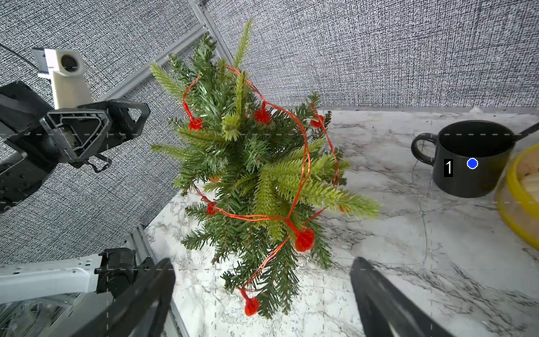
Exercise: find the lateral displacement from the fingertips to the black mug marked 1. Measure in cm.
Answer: It comes to 31.3 centimetres to the right.
